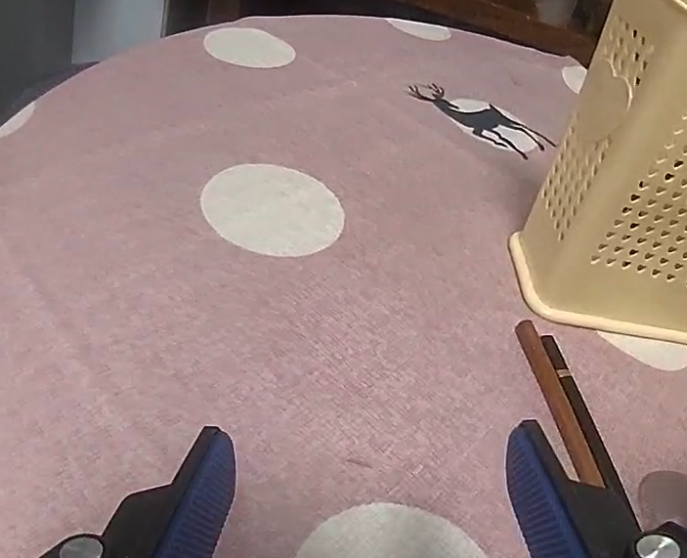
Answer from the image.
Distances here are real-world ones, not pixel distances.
Straight-line distance, the spot at pixel [37, 117] to the spot at pixel [319, 193]: 0.17 m.
A straight line from the spot at pixel [441, 520] to the spot at pixel [664, 346] would be 0.17 m long.
Between the spot at pixel [319, 193] and the spot at pixel [610, 545], the more distant from the lens is the spot at pixel [319, 193].
